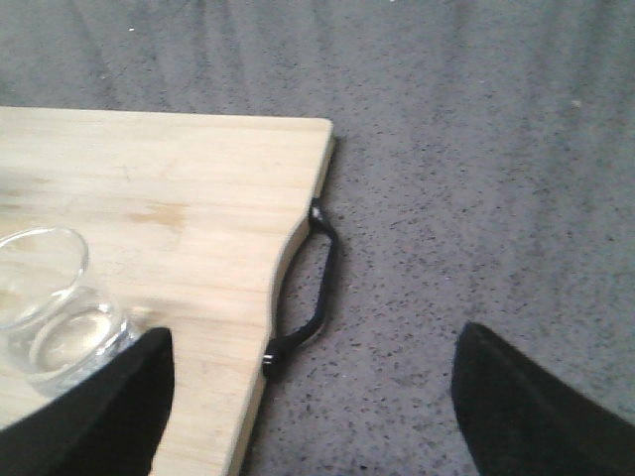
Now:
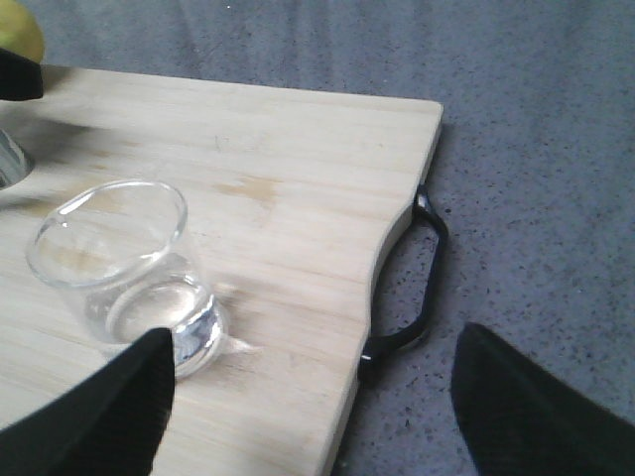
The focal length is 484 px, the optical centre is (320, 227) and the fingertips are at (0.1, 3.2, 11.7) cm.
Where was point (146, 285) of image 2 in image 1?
[65, 316]
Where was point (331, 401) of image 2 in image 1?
[238, 398]
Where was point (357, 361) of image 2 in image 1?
[260, 361]
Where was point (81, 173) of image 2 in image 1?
out of view
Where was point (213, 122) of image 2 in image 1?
[121, 152]
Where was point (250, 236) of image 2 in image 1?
[162, 260]
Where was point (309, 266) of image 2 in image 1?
[216, 282]
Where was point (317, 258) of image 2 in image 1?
[224, 274]
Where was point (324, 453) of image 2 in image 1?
[234, 442]
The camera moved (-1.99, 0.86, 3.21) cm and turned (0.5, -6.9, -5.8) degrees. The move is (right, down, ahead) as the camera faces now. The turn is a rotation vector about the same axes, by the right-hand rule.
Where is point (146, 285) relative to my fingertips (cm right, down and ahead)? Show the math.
In image 1: (65, 316)
Lens distortion: small, but there's too little parallax to triangulate reliably
Estimated depth: about 18.6 cm
Right of the camera = (x - centre x) * depth / focal length = (146 - 320) * 18.6 / 484 = -6.7 cm
Down from the camera = (y - centre y) * depth / focal length = (285 - 227) * 18.6 / 484 = 2.2 cm
From the fingertips = (right, down, depth) - fingertips = (-6.7, 2.2, 18.6) - (0.1, 3.2, 11.7) = (-6.8, -1.0, 6.9) cm
Would closing now pinch that exact spot? no
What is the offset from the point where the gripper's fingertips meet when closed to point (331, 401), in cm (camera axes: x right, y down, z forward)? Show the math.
In image 1: (238, 398)
Lens distortion: small
Without the rotation = (238, 398) rotated by (-0.5, 6.9, 5.8) degrees = (280, 394)
Disparity in x = 280 - 331 = -51 px
Pixels from centre = 280 - 320 = -40 px
Depth = (focal length * move right - pixels from centre * move ahead) / disparity = (484 * (-1.99) - (-40) * 3.21) / (-51) = (-963.16 - (-128.4)) / (-51) = -834.76 / (-51) = 16.4 cm
Right of the camera = (x - centre x) * depth / focal length = (331 - 320) * 16.4 / 484 = 0.4 cm
Down from the camera = (y - centre y) * depth / focal length = (401 - 227) * 16.4 / 484 = 5.9 cm
From the fingertips = (right, down, depth) - fingertips = (0.4, 5.9, 16.4) - (0.1, 3.2, 11.7) = (0.3, 2.7, 4.7) cm
Would closing now pinch that exact spot? no
